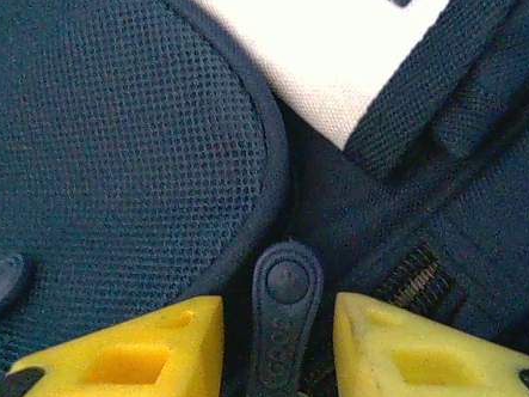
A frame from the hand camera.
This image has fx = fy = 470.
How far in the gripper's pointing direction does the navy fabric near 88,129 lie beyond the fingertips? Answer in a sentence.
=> The forward offset of the navy fabric near 88,129 from the gripper's fingertips along the approach axis is 40 mm.
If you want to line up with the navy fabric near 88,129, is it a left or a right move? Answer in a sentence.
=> To bring the tool in line with the navy fabric near 88,129, nudge it left.
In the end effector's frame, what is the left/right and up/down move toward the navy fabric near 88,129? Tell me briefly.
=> Go 49 mm left and 23 mm up.
